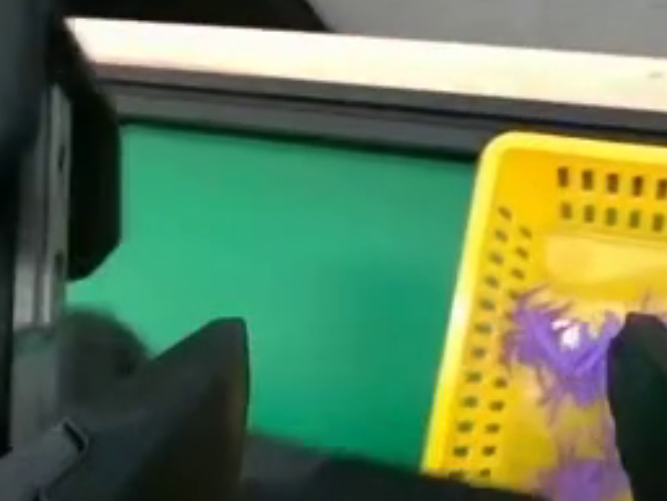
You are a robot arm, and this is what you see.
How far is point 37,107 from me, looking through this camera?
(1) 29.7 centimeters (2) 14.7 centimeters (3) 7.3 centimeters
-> 2
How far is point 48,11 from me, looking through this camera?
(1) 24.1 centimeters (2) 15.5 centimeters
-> 2
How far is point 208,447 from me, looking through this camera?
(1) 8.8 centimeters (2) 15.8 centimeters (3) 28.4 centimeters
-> 1
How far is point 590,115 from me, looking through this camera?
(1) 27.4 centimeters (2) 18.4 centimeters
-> 1
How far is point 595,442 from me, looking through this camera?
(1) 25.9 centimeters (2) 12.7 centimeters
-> 1
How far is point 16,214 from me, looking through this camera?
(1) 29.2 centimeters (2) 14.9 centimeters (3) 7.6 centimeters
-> 2
